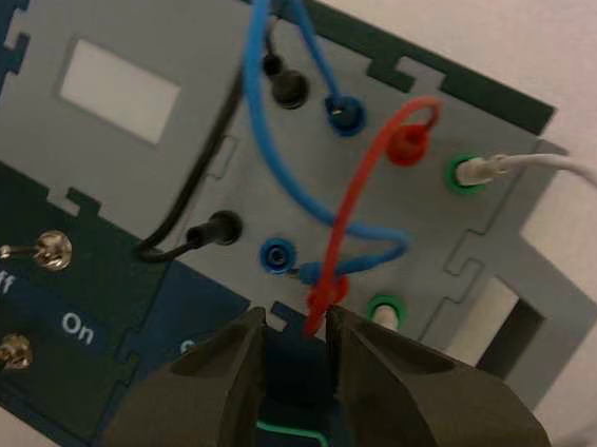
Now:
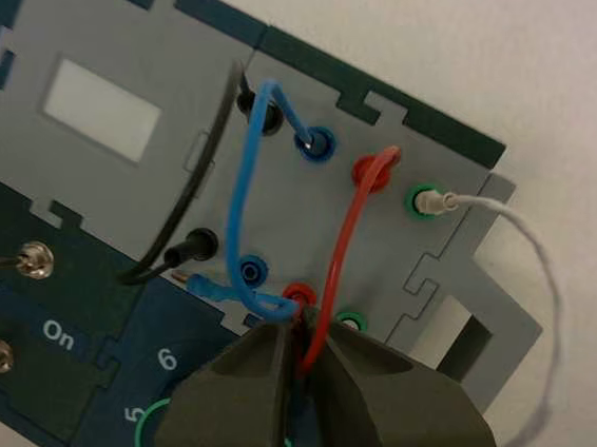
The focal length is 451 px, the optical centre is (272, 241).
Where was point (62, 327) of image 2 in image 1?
[81, 320]
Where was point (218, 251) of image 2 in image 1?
[243, 234]
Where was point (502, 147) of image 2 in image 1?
[551, 110]
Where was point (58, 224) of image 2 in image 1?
[75, 211]
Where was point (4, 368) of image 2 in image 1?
[23, 364]
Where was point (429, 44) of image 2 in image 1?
[460, 17]
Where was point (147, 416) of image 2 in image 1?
hidden
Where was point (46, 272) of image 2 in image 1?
[64, 262]
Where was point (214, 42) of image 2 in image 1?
[234, 13]
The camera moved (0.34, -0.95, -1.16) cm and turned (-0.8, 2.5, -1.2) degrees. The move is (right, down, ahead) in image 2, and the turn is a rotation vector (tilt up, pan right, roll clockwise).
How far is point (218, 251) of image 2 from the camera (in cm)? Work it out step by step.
Match in image 1: (243, 234)
Lens distortion: small
With the camera's turn undone = (243, 234) rotated by (0.8, -2.5, 1.2) degrees = (223, 227)
Parallax in y = 227 - 251 = -24 px
Pixels from centre = 227 - 241 = -14 px
Depth = (focal length × move down - pixels from centre × move ahead) / parallax = (451 × (-0.95) - (-14) × (-1.16)) / (-24) = (-428.45 - 16.24) / (-24) = -444.69 / (-24) = 18.5 cm
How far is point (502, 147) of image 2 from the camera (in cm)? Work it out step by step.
Match in image 1: (551, 110)
Lens distortion: small
With the camera's turn undone = (551, 110) rotated by (0.8, -2.5, 1.2) degrees = (528, 112)
Parallax in y = 112 - 147 = -35 px
Pixels from centre = 112 - 241 = -129 px
Depth = (focal length × move down - pixels from centre × move ahead) / parallax = (451 × (-0.95) - (-129) × (-1.16)) / (-35) = (-428.45 - 149.64) / (-35) = -578.09 / (-35) = 16.5 cm
